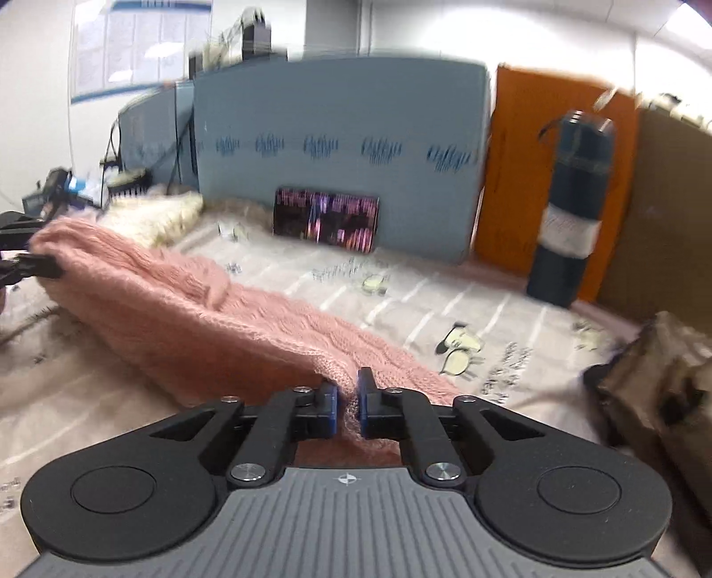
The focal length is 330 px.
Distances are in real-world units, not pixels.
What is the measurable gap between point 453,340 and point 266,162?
0.359 meters

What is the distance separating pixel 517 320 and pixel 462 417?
267 mm

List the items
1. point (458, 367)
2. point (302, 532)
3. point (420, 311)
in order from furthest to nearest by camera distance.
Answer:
point (420, 311) > point (458, 367) > point (302, 532)

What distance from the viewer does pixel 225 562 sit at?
34 millimetres

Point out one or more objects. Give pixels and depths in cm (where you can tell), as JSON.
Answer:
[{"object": "dark blue flask", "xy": [570, 214], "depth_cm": 26.8}, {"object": "cream knit", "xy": [151, 218], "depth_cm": 44.7}, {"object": "orange board", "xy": [512, 178], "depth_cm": 35.9}, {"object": "brown jacket", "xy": [659, 374]}, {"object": "phone", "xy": [327, 220], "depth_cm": 43.5}, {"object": "sweater", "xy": [200, 311]}]

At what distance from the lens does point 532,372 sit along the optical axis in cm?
22.2

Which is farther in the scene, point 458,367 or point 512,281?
point 512,281

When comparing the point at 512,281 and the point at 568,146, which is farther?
the point at 512,281

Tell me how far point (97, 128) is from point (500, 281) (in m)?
2.530

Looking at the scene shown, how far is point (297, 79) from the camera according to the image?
366mm

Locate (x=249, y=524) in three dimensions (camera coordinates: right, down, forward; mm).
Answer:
(-16, 37, 42)

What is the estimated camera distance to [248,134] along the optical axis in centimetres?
43.3

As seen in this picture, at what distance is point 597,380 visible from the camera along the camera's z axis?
0.182 m

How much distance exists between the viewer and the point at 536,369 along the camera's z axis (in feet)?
0.734

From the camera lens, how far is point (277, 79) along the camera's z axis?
37.5 cm

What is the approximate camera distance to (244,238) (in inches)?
17.97

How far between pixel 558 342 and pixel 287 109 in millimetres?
430

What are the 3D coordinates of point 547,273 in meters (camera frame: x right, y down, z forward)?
(0.212, -0.025, 0.312)
